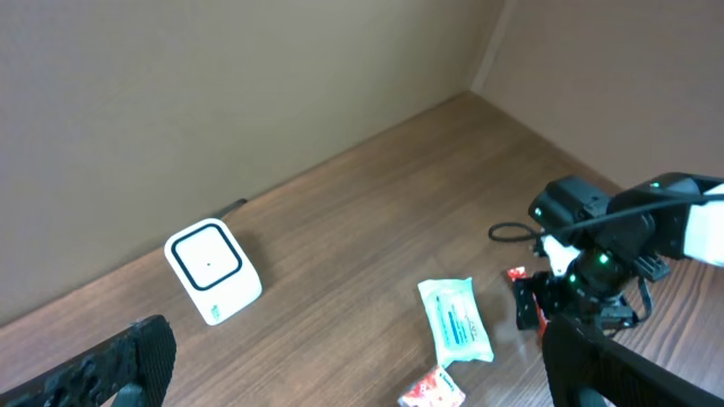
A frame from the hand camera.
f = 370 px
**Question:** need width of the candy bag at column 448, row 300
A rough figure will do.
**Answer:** Around 72 mm, I'd say.

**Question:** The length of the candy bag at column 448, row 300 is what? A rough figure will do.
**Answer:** That's around 123 mm.

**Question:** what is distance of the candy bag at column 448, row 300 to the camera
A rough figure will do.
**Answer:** 561 mm.

